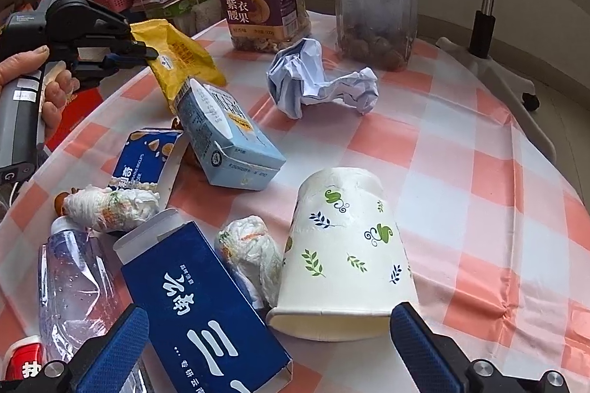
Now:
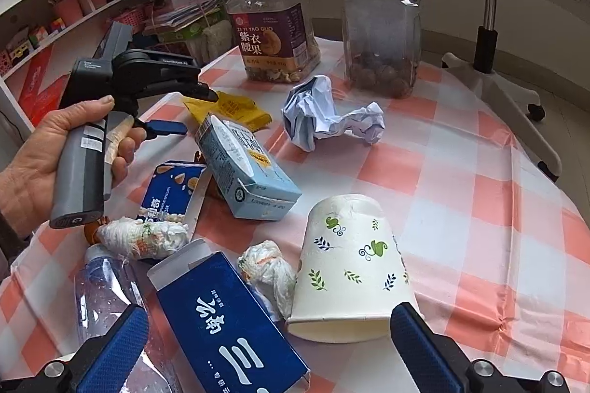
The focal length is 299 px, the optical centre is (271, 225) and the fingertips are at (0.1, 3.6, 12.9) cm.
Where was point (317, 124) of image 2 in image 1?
[305, 88]
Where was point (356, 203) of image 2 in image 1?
[360, 178]
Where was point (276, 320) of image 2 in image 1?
[259, 308]
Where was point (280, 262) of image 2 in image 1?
[268, 240]
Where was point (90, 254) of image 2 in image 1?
[55, 227]
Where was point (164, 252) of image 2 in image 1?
[132, 223]
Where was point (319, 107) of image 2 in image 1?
[307, 72]
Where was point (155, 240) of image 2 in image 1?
[122, 209]
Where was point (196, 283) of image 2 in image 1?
[164, 257]
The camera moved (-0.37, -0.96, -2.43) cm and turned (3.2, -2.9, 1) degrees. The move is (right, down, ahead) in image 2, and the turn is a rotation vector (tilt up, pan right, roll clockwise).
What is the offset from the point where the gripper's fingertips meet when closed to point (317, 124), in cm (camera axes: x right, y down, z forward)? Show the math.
Same point in image 1: (305, 88)
Lens distortion: too large to triangulate
Depth ≈ 24.7 cm
Right of the camera ≈ 3.9 cm
Down from the camera ≈ -8.7 cm
From the fingertips = (right, down, depth) − fingertips = (3.9, -8.7, 24.7) − (0.1, 3.6, 12.9) = (3.8, -12.3, 11.8) cm
Between the fingers? no
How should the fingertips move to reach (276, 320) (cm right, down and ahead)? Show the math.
Same point in image 1: (259, 308)
Lens distortion: small
Corrected for the turn = (259, 308) rotated by (-3.2, 2.9, -1) degrees = (276, 326)
Shift in y = 326 − 320 = 6 px, too small to triangulate
Depth ≈ 17.7 cm
Right of the camera ≈ 0.3 cm
Down from the camera ≈ 5.9 cm
From the fingertips = (right, down, depth) − fingertips = (0.3, 5.9, 17.7) − (0.1, 3.6, 12.9) = (0.2, 2.3, 4.8) cm
Between the fingers? no
